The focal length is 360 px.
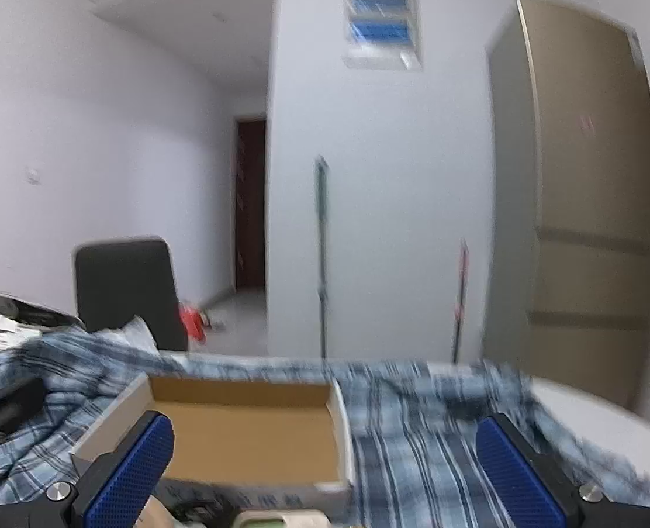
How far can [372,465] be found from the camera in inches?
12.05

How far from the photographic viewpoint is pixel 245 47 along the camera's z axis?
8.819 feet

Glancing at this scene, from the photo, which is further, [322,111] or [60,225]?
[60,225]

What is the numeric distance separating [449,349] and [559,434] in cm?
126.5

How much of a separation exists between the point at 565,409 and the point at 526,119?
0.91 metres

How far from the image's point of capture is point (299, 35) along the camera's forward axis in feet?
4.61

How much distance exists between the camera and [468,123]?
135.0 cm

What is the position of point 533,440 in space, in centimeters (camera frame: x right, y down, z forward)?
(20.7, 16.5, 27.8)

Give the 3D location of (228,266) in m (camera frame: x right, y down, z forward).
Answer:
(-1.155, 0.014, 4.233)

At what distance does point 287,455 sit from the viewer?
0.32 meters

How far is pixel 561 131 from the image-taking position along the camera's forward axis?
2.778ft

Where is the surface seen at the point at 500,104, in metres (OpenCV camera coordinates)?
(0.679, -0.647, 1.199)

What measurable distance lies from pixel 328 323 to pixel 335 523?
1.30 meters

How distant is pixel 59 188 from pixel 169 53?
168.6cm

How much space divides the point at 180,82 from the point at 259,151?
1483 mm

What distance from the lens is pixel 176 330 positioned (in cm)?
118.2

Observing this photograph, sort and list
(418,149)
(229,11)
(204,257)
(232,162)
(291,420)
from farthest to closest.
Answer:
(232,162) → (204,257) → (229,11) → (418,149) → (291,420)

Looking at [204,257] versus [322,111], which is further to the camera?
[204,257]

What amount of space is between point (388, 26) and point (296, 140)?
0.69 m

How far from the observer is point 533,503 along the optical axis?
0.06 meters

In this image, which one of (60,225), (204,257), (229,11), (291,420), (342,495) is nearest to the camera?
(342,495)

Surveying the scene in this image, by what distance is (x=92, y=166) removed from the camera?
1.89 meters

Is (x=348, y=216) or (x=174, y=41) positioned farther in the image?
(x=174, y=41)
